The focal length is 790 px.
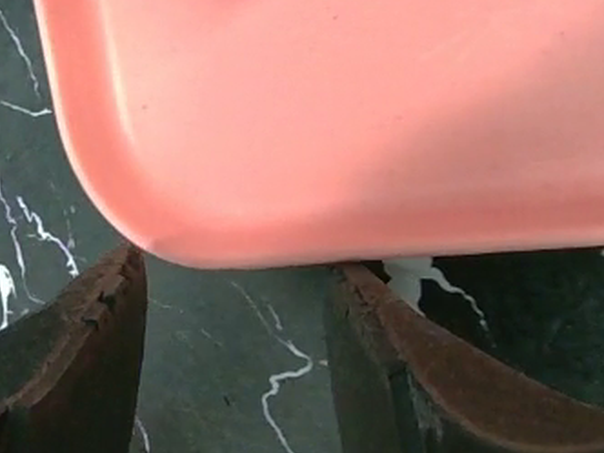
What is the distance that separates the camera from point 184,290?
0.17 meters

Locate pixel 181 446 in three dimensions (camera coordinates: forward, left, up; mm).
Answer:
(183, 28, -51)

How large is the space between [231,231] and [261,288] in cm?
1.4

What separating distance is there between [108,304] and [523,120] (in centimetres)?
7.1

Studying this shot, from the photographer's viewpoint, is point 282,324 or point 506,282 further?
point 282,324

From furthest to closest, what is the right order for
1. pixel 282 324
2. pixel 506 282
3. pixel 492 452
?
1. pixel 282 324
2. pixel 506 282
3. pixel 492 452

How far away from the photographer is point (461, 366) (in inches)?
3.64

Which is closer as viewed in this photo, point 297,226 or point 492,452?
point 492,452

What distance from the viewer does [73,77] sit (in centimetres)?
16.4

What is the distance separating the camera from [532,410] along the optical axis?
3.10 inches

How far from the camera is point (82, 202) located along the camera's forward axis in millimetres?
182

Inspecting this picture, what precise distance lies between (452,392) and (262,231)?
0.249 feet

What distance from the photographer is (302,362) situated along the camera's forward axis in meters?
0.16

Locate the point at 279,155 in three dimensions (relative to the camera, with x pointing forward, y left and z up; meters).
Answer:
(0.151, 0.005, 0.014)

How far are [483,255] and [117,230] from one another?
0.241 ft

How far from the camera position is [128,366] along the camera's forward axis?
0.13m

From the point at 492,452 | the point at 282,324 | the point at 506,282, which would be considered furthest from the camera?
the point at 282,324

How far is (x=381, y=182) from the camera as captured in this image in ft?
0.47

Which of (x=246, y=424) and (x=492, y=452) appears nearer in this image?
(x=492, y=452)

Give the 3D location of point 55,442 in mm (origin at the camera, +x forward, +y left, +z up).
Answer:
(78, 25, -22)

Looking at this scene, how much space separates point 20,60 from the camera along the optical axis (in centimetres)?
18.2

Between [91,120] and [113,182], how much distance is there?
0.047 feet

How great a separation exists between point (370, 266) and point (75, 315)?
0.06 m
